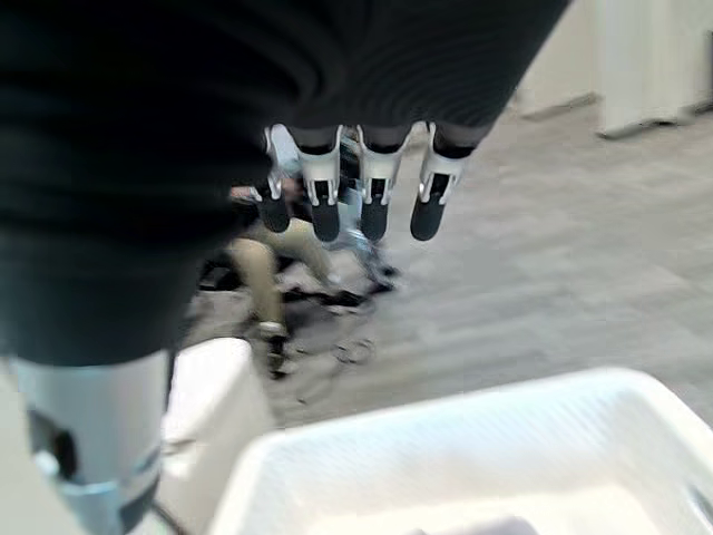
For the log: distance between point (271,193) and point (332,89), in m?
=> 0.114 m
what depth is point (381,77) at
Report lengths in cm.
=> 6.9 cm
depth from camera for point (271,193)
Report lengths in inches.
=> 7.0 in
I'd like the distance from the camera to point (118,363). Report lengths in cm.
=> 7.9 cm
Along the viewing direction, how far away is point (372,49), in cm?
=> 6.3 cm
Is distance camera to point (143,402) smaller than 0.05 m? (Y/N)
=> N
